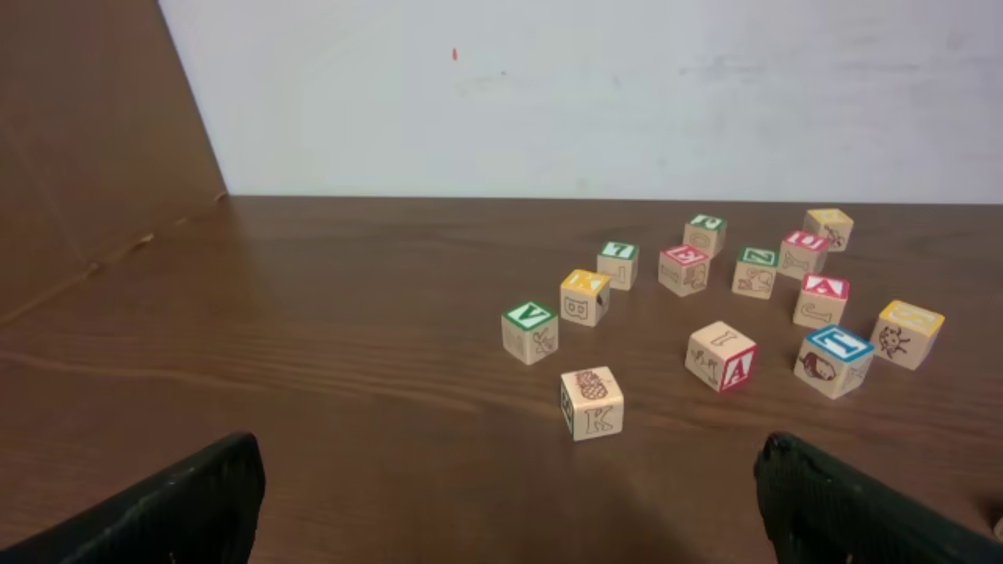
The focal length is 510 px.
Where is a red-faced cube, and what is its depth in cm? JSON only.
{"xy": [723, 350], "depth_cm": 32.0}
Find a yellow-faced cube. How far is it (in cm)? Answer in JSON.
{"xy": [906, 329], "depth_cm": 32.8}
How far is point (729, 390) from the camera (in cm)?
33.2
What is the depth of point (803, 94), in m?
0.518
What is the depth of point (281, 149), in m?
0.666
